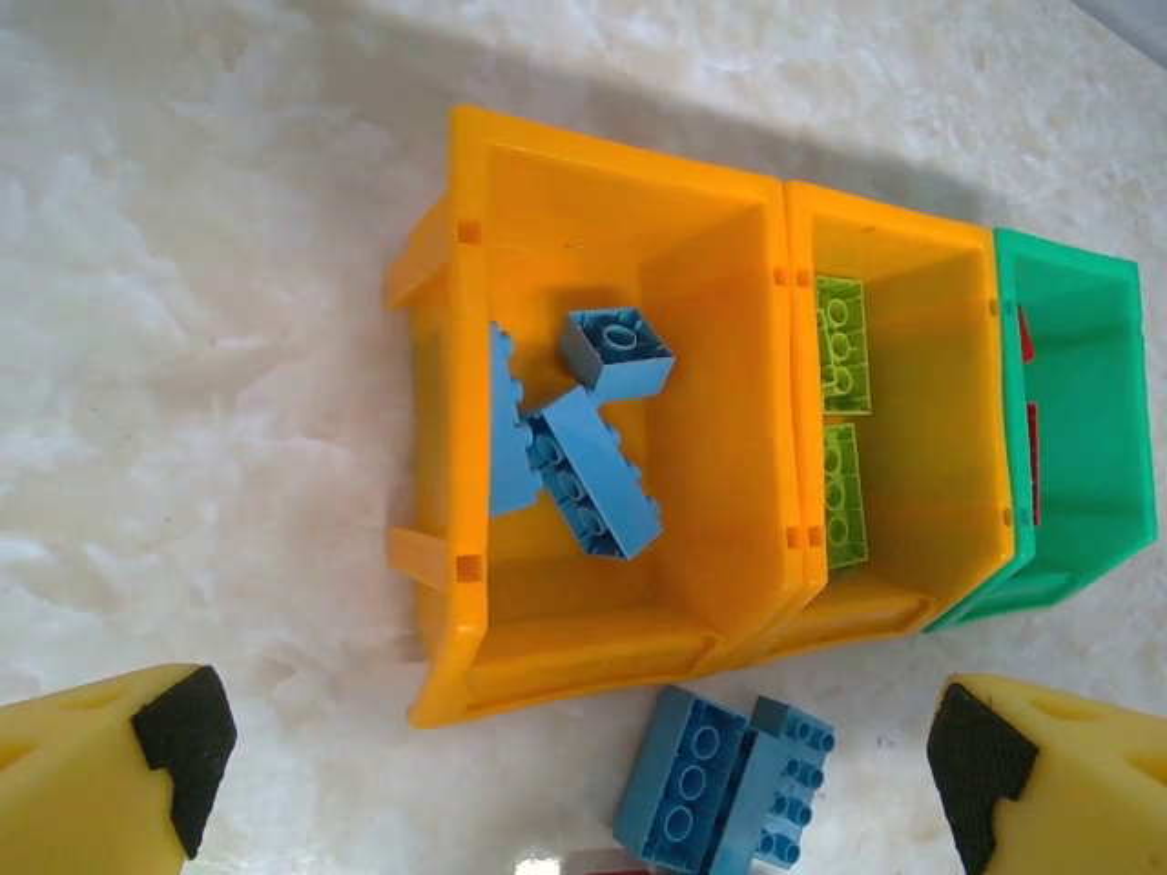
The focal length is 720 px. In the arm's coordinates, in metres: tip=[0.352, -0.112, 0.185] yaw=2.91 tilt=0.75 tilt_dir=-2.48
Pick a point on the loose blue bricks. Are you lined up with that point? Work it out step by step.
Loose blue bricks: at (721, 793)
Spot straight below the gripper: (320, 588)
Offset right in the picture: about 0.152 m
Offset up in the picture: about -0.086 m
Picture right, in the arm's axes = (cos(yaw), sin(yaw)) = (cos(2.91), sin(2.91)) = (-0.973, 0.230)
Picture up, in the arm's axes = (-sin(yaw), cos(yaw)) = (-0.230, -0.973)
Move = offset right * picture right + offset up * picture up = 0.152 * (-0.973, 0.230) + (-0.086) * (-0.230, -0.973) = (-0.128, 0.119) m
New position = tip + move = (0.352, -0.112) + (-0.128, 0.119) = (0.224, 0.007) m
Distance to move = sqrt((-0.128)^2 + 0.119^2) = 0.175 m
Lined up (within 0.02 m)? 0.175 >= 0.02, so no
